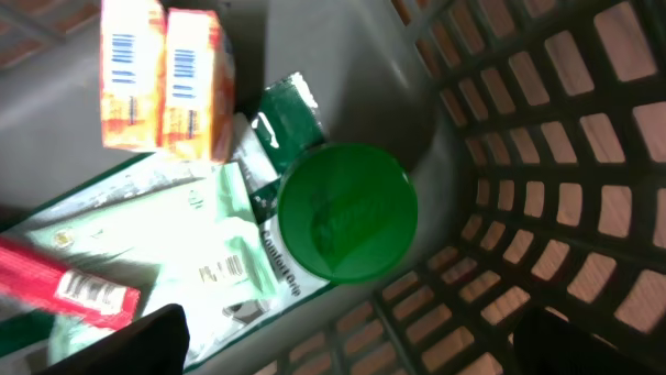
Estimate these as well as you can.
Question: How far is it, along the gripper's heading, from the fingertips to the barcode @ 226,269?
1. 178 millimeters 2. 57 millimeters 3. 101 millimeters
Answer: 3

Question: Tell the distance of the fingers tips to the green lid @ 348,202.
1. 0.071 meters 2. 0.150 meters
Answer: 1

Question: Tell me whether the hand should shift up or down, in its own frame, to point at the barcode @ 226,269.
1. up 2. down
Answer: 2

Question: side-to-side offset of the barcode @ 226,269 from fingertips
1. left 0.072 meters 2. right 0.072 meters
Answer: 1

